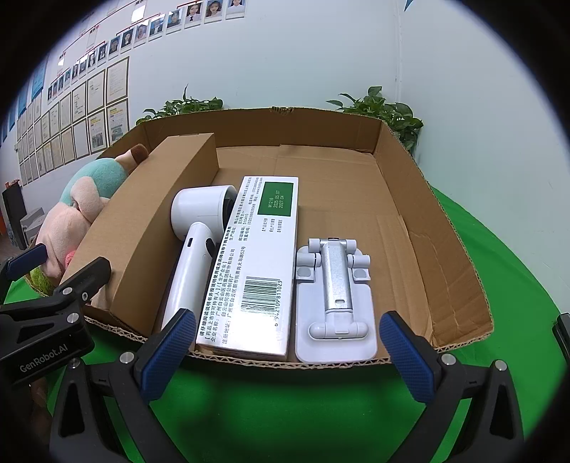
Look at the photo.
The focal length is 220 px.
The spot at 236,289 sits 6.0 in from the camera.
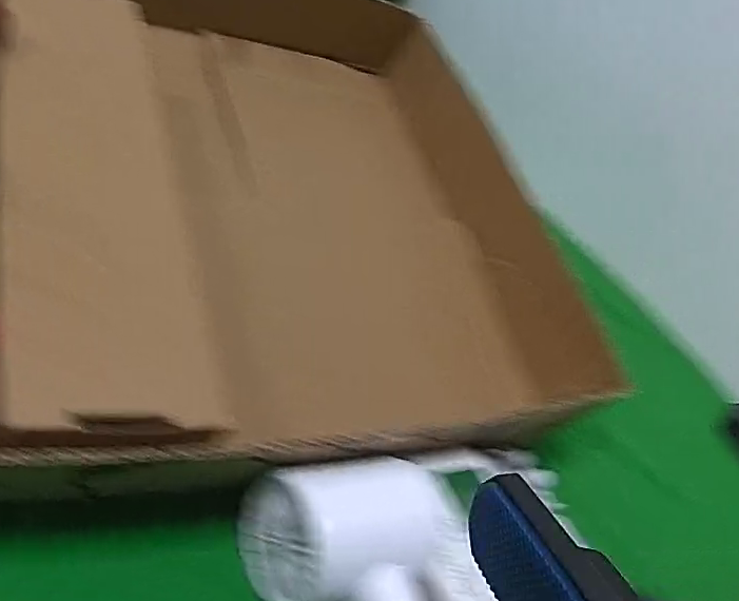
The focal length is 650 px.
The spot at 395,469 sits 10.5 in from the camera.
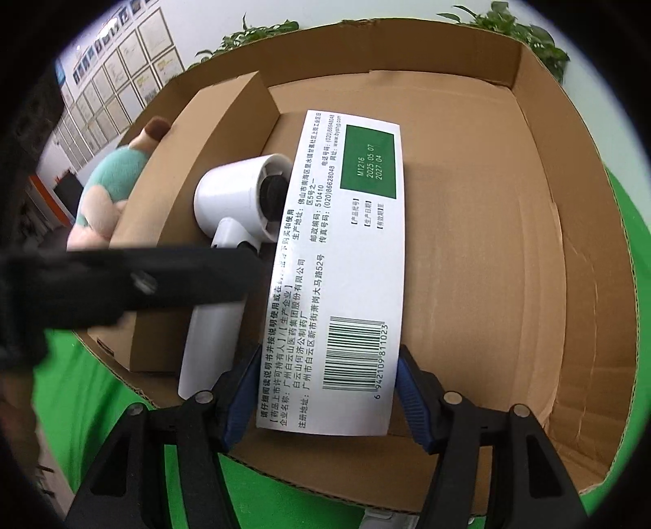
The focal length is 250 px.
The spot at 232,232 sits 5.8 in from the camera.
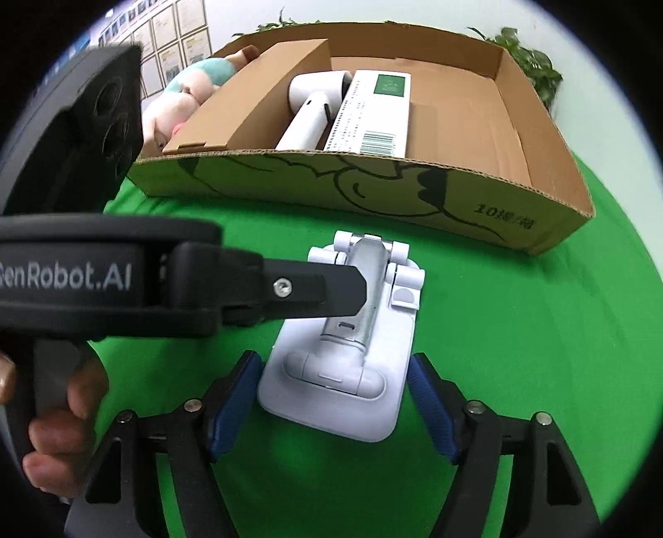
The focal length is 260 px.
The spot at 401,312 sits 5.2 in from the camera.
